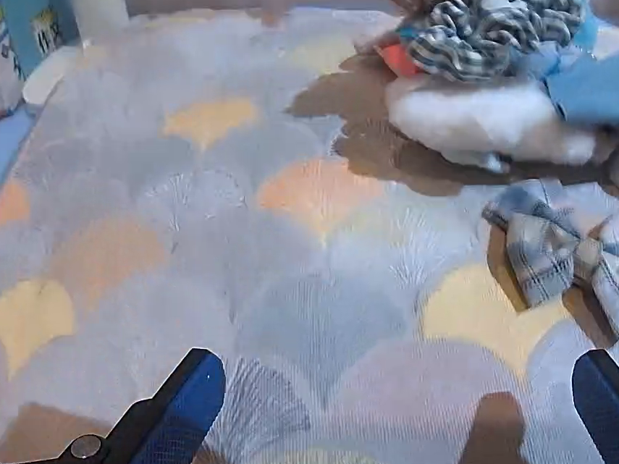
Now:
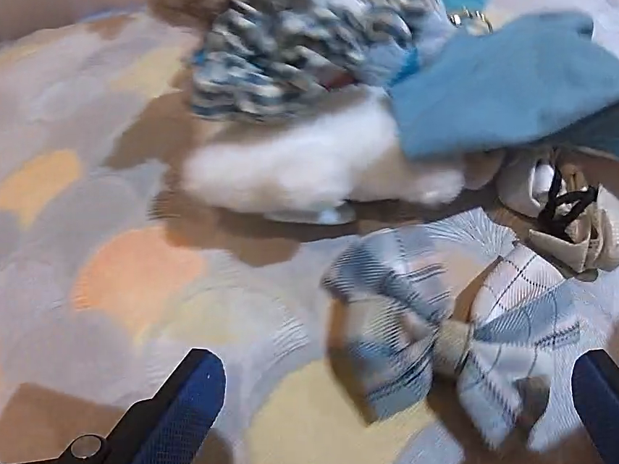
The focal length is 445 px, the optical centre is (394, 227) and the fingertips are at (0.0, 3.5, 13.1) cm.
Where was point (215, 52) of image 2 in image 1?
[436, 25]
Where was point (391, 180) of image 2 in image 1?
[544, 140]
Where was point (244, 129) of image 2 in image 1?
[444, 85]
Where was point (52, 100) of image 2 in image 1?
[223, 60]
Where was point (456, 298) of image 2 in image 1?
[583, 235]
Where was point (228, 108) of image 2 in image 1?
[441, 65]
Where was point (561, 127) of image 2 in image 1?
out of view
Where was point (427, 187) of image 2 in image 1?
[570, 146]
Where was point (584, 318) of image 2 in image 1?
out of view
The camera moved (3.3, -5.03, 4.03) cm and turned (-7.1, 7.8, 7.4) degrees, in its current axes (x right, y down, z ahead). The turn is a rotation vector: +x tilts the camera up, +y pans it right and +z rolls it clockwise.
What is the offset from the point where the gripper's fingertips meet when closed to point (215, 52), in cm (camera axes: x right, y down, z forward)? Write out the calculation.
Same point in image 1: (436, 25)
Lens distortion: too large to triangulate
Estimated depth: about 11.2 cm
Right of the camera: about -5.1 cm
Down from the camera: about -5.0 cm
From the fingertips = (right, down, depth) - fingertips = (-5.1, -5.0, 11.2) - (0.0, 3.5, 13.1) = (-5.1, -8.5, -1.9) cm
Would the fingertips close on that exact spot? no
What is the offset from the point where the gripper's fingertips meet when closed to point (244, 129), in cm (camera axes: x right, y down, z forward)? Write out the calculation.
Same point in image 1: (444, 85)
Lens distortion: too large to triangulate
Estimated depth: about 12.6 cm
Right of the camera: about -4.5 cm
Down from the camera: about -2.9 cm
From the fingertips = (right, down, depth) - fingertips = (-4.5, -2.9, 12.6) - (0.0, 3.5, 13.1) = (-4.5, -6.4, -0.5) cm
Would the fingertips close on that exact spot? no
